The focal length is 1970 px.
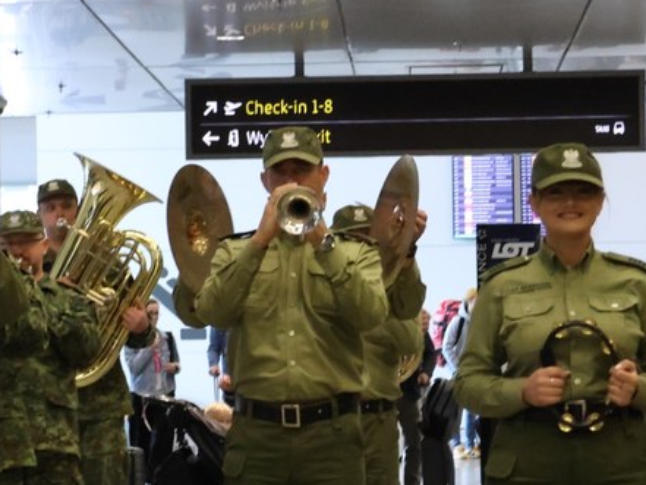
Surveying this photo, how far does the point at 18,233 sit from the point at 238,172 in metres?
16.7

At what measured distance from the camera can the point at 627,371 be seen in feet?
16.3

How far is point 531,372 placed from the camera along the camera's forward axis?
205 inches

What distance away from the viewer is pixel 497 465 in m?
5.22

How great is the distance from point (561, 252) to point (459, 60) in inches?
238

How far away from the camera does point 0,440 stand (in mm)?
7343

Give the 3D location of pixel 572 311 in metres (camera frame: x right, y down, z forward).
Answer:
(0.65, 0.18, 5.23)

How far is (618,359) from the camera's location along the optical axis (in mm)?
5125

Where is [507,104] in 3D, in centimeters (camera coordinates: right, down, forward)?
(94, -70, 1023)

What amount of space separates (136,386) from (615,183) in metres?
8.44

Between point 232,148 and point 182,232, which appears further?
point 232,148

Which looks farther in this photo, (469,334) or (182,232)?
(182,232)

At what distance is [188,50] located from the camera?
35.0 ft

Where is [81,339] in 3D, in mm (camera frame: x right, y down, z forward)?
(-962, 385, 7816)

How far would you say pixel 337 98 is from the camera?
33.7 feet

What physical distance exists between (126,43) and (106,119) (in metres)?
14.6

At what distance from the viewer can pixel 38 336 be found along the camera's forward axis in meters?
7.41

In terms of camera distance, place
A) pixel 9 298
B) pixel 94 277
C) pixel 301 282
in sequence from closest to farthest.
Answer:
pixel 9 298 < pixel 301 282 < pixel 94 277

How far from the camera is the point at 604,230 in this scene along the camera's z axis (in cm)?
2421

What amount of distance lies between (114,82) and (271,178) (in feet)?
18.8

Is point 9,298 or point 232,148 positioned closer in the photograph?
point 9,298

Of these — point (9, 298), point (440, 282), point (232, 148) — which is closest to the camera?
point (9, 298)

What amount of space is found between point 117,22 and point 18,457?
3.08 metres
